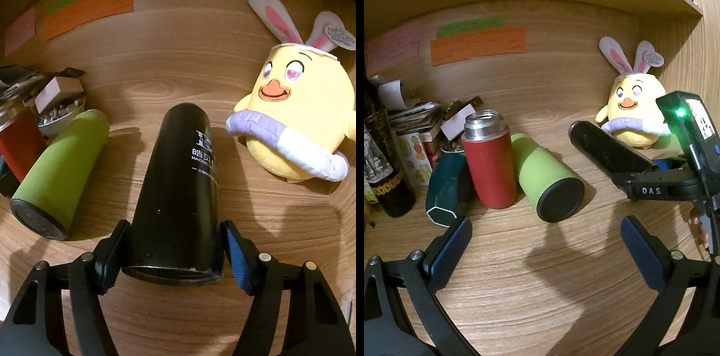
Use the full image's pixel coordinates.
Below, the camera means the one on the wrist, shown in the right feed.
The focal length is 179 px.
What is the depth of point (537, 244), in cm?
19.5
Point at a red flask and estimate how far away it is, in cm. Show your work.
Position in the image: (489, 165)
Endpoints: (467, 164), (512, 155)
Size in pixels = √((512 - 467)² + (164 - 155)²) = 46 px
True size ≈ 5.7 cm
Depth = focal length · true size / size in pixels = 179 · 5.7 / 46 = 22.2 cm
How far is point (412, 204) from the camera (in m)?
0.238
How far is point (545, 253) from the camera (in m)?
0.184
